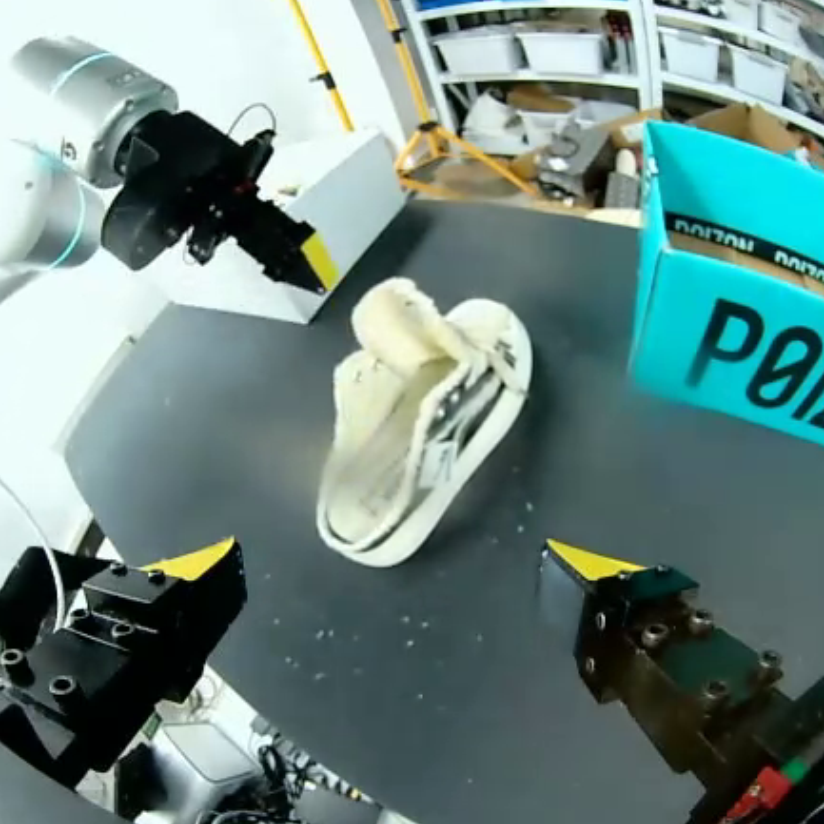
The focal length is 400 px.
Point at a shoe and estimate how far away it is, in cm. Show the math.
Position in the image: (398, 398)
Opposite edges: (335, 409), (492, 449)
Apparent size = √((492 − 335)² + (449 − 409)²) = 162 px
Actual size ≈ 13.0 cm
Depth = focal length × actual size / apparent size = 400 × 13.0 / 162 = 32.1 cm
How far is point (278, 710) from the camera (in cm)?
25.7
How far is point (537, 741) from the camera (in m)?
0.196
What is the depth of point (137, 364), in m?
0.610
